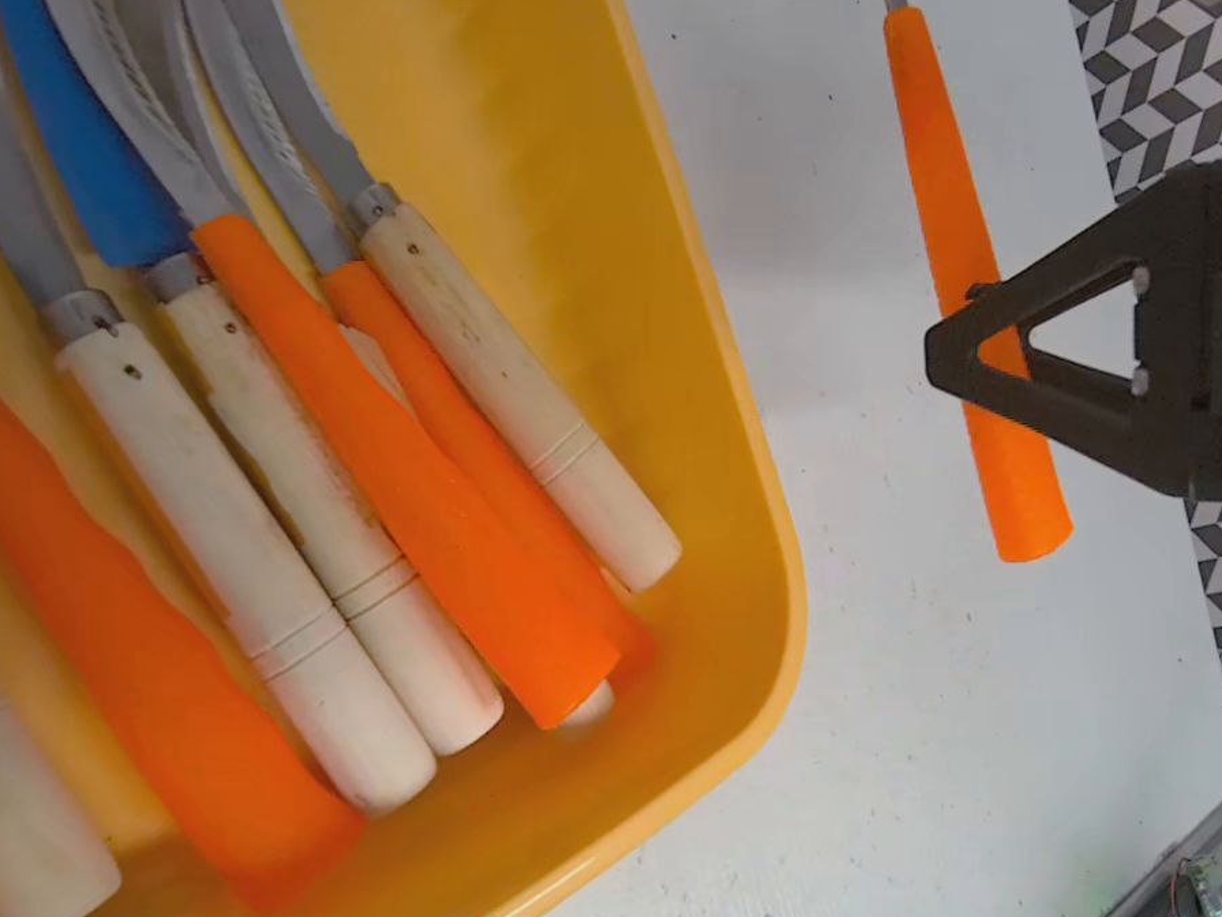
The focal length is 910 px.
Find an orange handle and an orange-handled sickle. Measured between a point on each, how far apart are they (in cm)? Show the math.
Orange handle: pixel (266, 824), depth: about 21.9 cm
Orange-handled sickle: pixel (494, 586), depth: about 23.8 cm
Difference in the image plane: about 7.4 cm
Depth difference = 23.8 - 21.9 = 1.9 cm
Straight-line distance = sqrt(difference in the image plane^2 + depth difference^2) = sqrt(7.4^2 + 1.9^2) = 7.6 cm
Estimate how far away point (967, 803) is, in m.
0.437
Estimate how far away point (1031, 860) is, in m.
0.462
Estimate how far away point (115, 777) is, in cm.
22.1
